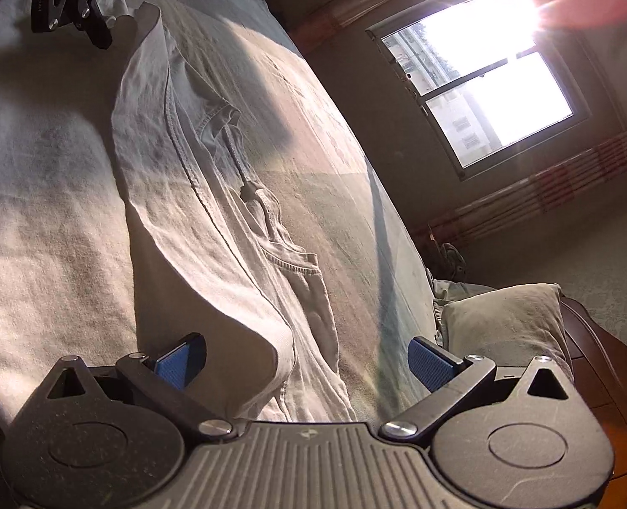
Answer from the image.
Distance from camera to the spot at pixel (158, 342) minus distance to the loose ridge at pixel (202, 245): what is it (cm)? -6.5
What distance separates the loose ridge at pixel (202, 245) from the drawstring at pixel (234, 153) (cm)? 13.2
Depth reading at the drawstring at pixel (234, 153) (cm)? 28.9
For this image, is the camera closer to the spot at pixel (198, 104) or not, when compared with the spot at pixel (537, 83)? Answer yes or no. Yes.
